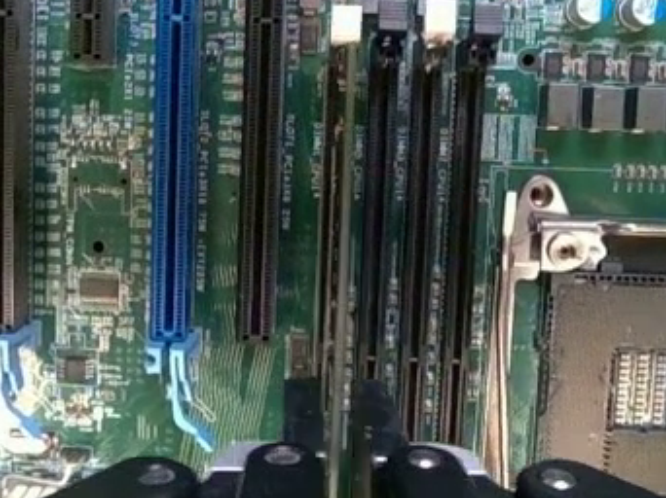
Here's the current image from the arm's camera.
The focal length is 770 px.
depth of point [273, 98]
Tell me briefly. About 0.177 meters from the camera.
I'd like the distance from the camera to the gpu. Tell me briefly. I can't spot any gpu.
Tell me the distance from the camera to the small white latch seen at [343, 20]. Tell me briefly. About 0.162 meters.
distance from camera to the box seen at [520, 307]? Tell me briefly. I don't see any box in this image.
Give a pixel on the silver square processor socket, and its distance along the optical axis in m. [657, 353], 0.195 meters
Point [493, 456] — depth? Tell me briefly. Roughly 0.195 meters.
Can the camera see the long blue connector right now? yes
